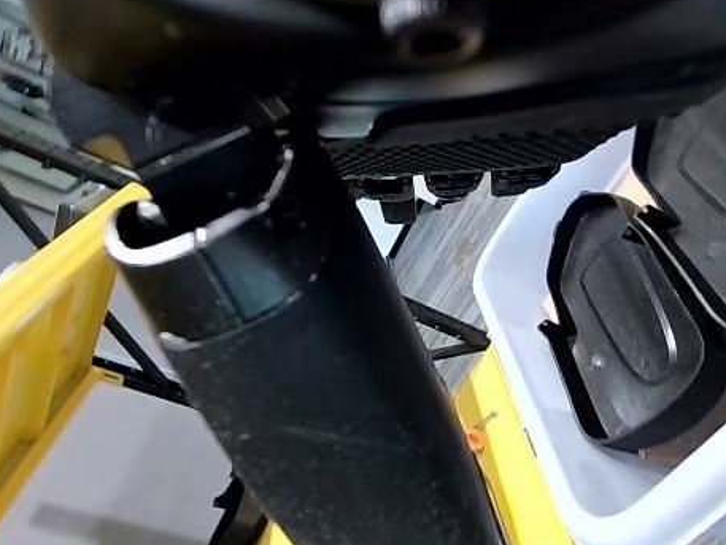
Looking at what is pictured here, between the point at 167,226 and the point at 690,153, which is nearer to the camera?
the point at 167,226

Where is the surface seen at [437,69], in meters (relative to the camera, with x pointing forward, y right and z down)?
(0.053, 0.008, -0.022)

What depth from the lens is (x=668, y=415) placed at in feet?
1.05

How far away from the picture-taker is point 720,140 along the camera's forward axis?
1.139 ft

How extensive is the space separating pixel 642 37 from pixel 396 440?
2.17 inches

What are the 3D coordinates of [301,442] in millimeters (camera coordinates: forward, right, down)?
(61, -8, 22)

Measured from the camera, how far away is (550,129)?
0.218ft

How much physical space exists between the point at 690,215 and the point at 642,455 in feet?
0.63

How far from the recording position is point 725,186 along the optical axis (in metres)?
0.34

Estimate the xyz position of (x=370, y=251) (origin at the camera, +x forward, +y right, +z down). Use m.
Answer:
(0.064, 0.001, -0.003)

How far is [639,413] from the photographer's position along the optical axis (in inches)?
13.43

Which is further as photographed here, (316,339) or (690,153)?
(690,153)

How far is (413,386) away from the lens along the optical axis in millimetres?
63

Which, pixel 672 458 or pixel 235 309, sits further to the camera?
pixel 672 458

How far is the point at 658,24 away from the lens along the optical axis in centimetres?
5.0

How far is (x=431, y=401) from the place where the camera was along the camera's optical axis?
2.58 inches

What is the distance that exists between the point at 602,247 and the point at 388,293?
18.23 inches

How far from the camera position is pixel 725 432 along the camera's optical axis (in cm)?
23.3

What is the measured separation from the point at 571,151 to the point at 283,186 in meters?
0.05

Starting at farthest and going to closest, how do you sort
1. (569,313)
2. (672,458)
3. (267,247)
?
(569,313) > (672,458) > (267,247)

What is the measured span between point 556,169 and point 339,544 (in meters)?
0.08

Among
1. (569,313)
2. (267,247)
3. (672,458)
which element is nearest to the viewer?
(267,247)

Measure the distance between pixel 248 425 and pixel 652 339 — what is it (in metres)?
0.39
